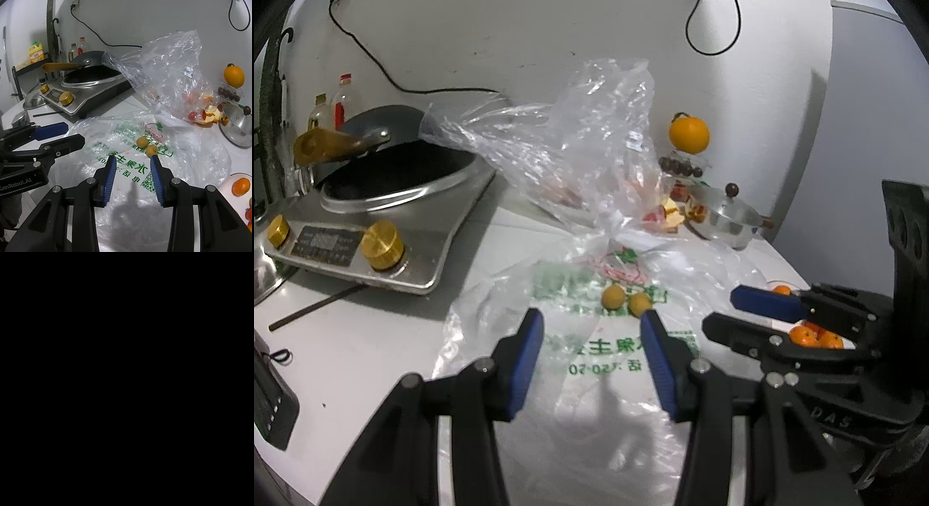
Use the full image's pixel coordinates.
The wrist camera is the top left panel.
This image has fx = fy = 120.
Need depth of the flattened printed plastic bag at (127,161) from the camera.
Answer:
About 9.5 inches
What distance separates pixel (79,147) from the camera?
Answer:
About 5.2 inches
Let me know the depth of the cooker at (88,78).
Answer:
About 15.1 inches
How much depth separates pixel (165,211) from pixel (89,129)?
Answer:
About 5.1 inches
i need the depth for pixel (183,67)
Answer:
About 11.0 inches
